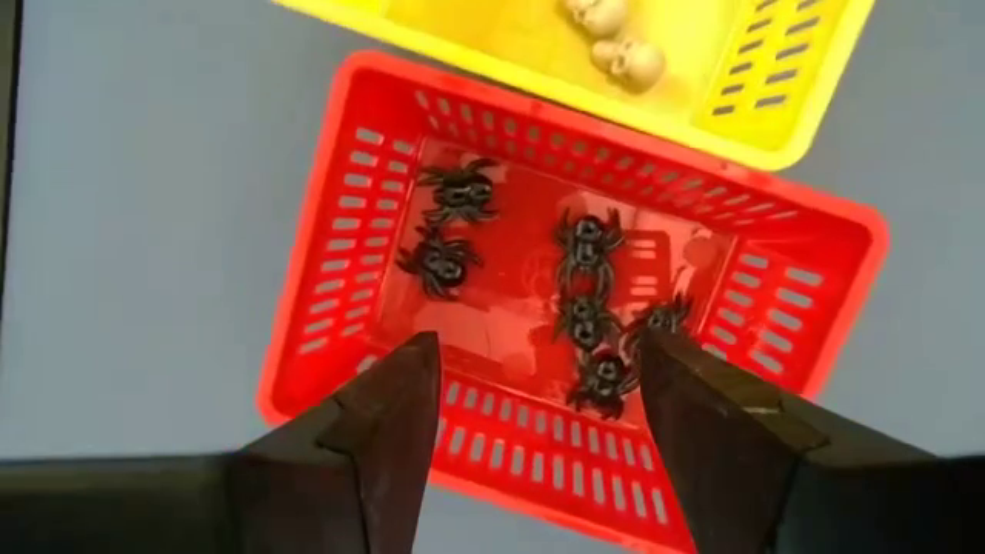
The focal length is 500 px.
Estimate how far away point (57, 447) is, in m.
0.227
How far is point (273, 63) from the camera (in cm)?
19.3
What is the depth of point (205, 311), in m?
0.211
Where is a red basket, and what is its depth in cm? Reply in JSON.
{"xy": [771, 248], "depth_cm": 16.6}
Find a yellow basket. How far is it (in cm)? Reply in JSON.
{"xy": [757, 51], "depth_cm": 15.7}
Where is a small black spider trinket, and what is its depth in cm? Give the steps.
Location: (607, 377)
Opposite edges: (597, 410), (613, 353)
Span in pixels = √((613 − 597)² + (410 − 353)²) = 59 px
Real span ≈ 2.4 cm
Depth = focal length × real span / span in pixels = 500 × 2.4 / 59 = 20.3 cm
